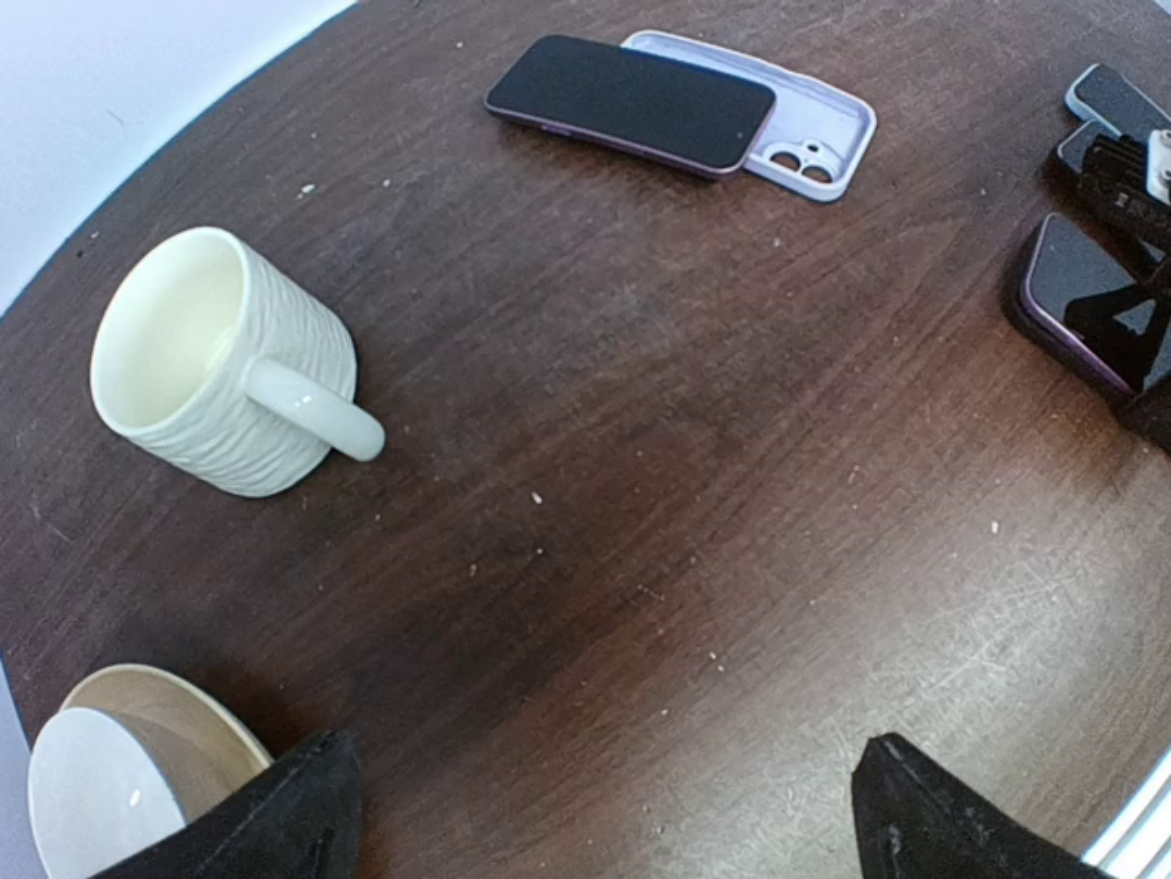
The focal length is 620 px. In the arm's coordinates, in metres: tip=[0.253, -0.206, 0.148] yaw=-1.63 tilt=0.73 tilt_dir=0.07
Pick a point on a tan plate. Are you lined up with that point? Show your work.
Tan plate: at (191, 724)
Going straight down, the gripper lands at: (646, 703)
Offset right in the image ~ -0.195 m
Offset up in the image ~ -0.028 m
Image right, in the arm's axes = (cos(yaw), sin(yaw)) = (cos(-1.63), sin(-1.63)) = (-0.059, -0.998)
Image up, in the arm's axes = (-sin(yaw), cos(yaw)) = (0.998, -0.059)
Move = offset right * image right + offset up * image up = -0.195 * (-0.059, -0.998) + (-0.028) * (0.998, -0.059) = (-0.016, 0.196) m
Goal = tip + move = (0.253, -0.206) + (-0.016, 0.196) = (0.237, -0.010) m
Distance to move = sqrt((-0.016)**2 + 0.196**2) = 0.197 m
Lined up (within 0.02 m)? 0.197 >= 0.02, so no
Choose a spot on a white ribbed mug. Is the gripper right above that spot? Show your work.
White ribbed mug: at (218, 368)
Going straight down, the gripper lands at: (646, 703)
Offset right in the image ~ -0.143 m
Offset up in the image ~ 0.107 m
Image right, in the arm's axes = (cos(yaw), sin(yaw)) = (cos(-1.63), sin(-1.63)) = (-0.059, -0.998)
Image up, in the arm's axes = (-sin(yaw), cos(yaw)) = (0.998, -0.059)
Move = offset right * image right + offset up * image up = -0.143 * (-0.059, -0.998) + 0.107 * (0.998, -0.059) = (0.115, 0.136) m
Goal = tip + move = (0.253, -0.206) + (0.115, 0.136) = (0.368, -0.070) m
Distance to move = sqrt(0.115**2 + 0.136**2) = 0.178 m
Lined up (within 0.02 m)? 0.178 >= 0.02, so no
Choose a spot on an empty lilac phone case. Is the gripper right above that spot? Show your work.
Empty lilac phone case: at (805, 143)
Going straight down, the gripper lands at: (646, 703)
Offset right in the image ~ 0.089 m
Offset up in the image ~ 0.263 m
Image right, in the arm's axes = (cos(yaw), sin(yaw)) = (cos(-1.63), sin(-1.63)) = (-0.059, -0.998)
Image up, in the arm's axes = (-sin(yaw), cos(yaw)) = (0.998, -0.059)
Move = offset right * image right + offset up * image up = 0.089 * (-0.059, -0.998) + 0.263 * (0.998, -0.059) = (0.257, -0.104) m
Goal = tip + move = (0.253, -0.206) + (0.257, -0.104) = (0.510, -0.310) m
Distance to move = sqrt(0.257**2 + (-0.104)**2) = 0.277 m
Lined up (within 0.02 m)? 0.277 >= 0.02, so no
